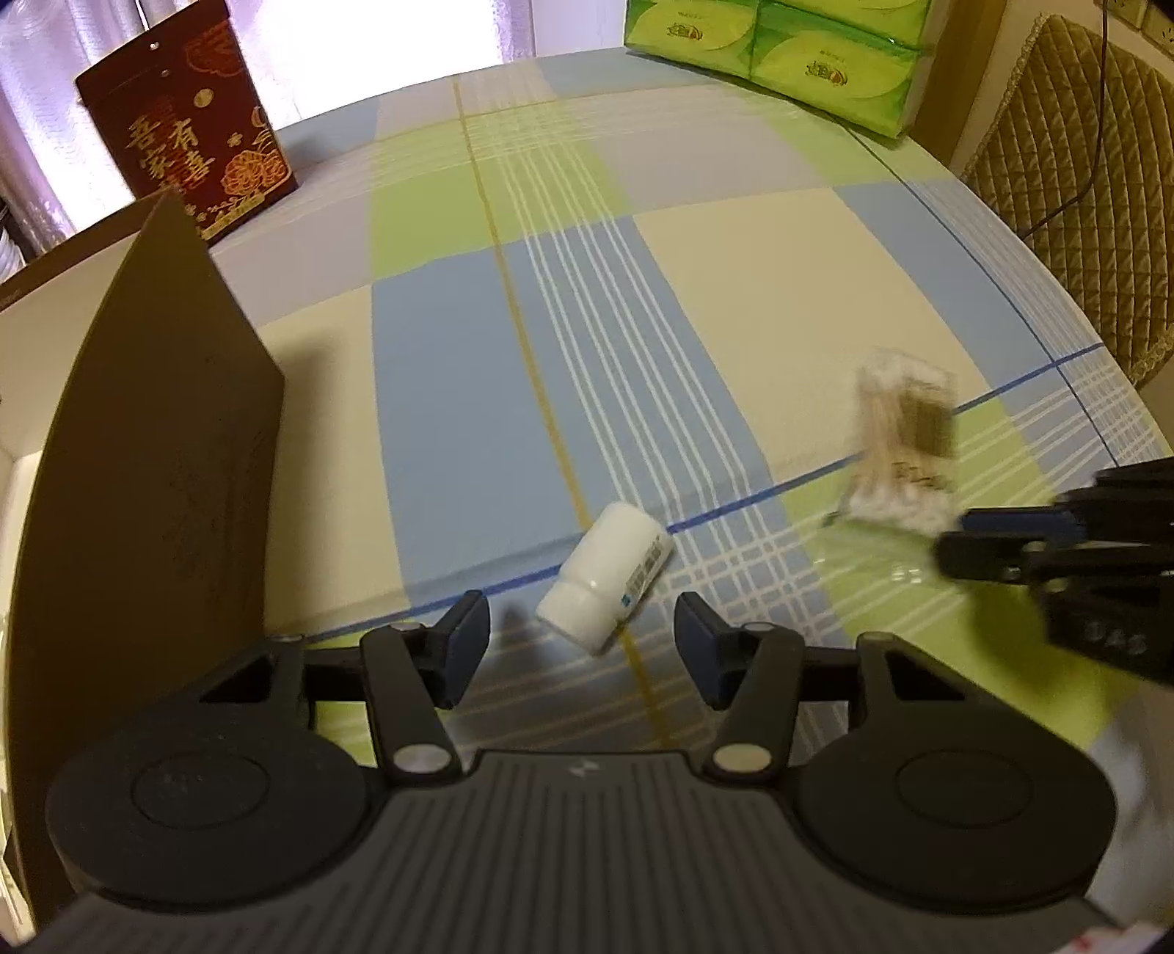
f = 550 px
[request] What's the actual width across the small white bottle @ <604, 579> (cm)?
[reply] About 2.7 cm.
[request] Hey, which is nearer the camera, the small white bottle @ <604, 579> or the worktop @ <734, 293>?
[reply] The small white bottle.
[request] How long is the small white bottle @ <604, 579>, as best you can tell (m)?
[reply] About 0.047 m.
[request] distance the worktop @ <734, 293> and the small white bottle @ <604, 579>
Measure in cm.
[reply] About 16.4 cm.
